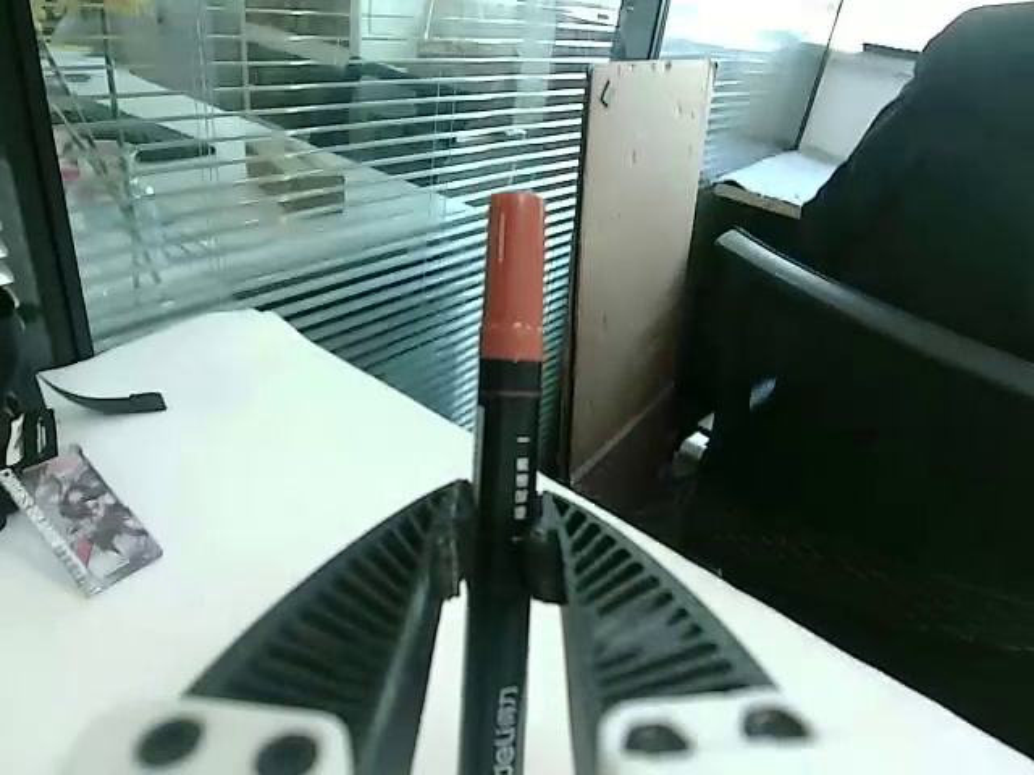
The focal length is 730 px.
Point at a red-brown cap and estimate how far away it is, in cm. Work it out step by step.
Pixel: (514, 273)
Opposite edges: (511, 360), (514, 192)
Size in the image = sqrt((514 - 511)**2 + (360 - 192)**2) = 168 px
Physical size ~ 3.1 cm
Depth = focal length * physical size / size in the image = 730 * 3.1 / 168 = 13.5 cm
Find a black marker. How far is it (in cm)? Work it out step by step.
Pixel: (504, 470)
Opposite edges: (474, 482), (535, 485)
Size in the image = sqrt((535 - 474)**2 + (485 - 482)**2) = 61 px
Physical size ~ 1.1 cm
Depth = focal length * physical size / size in the image = 730 * 1.1 / 61 = 13.2 cm
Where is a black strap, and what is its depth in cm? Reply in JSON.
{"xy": [105, 401], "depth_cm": 55.6}
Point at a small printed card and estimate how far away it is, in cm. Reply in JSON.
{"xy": [81, 519], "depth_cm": 45.2}
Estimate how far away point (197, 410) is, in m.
0.57
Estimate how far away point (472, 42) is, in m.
0.93
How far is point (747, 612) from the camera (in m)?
0.48
